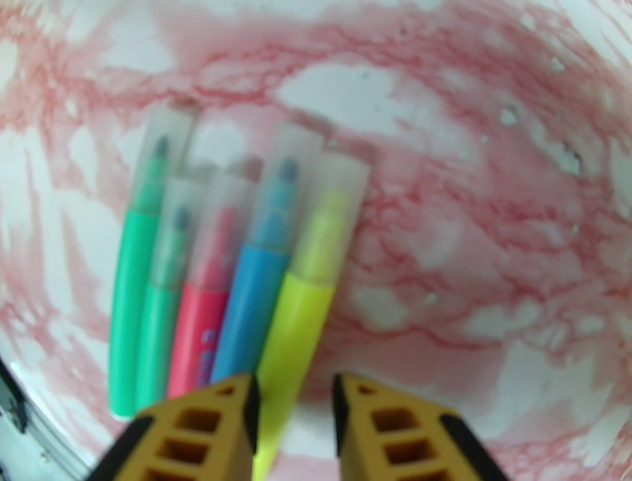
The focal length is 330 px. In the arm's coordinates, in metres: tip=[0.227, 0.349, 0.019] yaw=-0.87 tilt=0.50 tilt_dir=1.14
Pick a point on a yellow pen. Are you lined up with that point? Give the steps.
Yellow pen: pixel (304, 316)
Spot straight below the gripper: (311, 382)
Gap right in the image ≈ -0.001 m
Gap up in the image ≈ 0.024 m
Image right, in the arm's axes = (cos(yaw), sin(yaw)) = (cos(-0.87), sin(-0.87)) = (0.645, -0.764)
Image up, in the arm's axes = (-sin(yaw), cos(yaw)) = (0.764, 0.645)
Move = gap right × image right + gap up × image up = -0.001 × (0.645, -0.764) + 0.024 × (0.764, 0.645) = (0.018, 0.016) m
Goal = tip + move = (0.227, 0.349) + (0.018, 0.016) = (0.245, 0.365) m
Length of the move = √(0.018² + 0.016²) = 0.024 m
Lined up (within 0.02 m)? 0.024 ≥ 0.02, so no
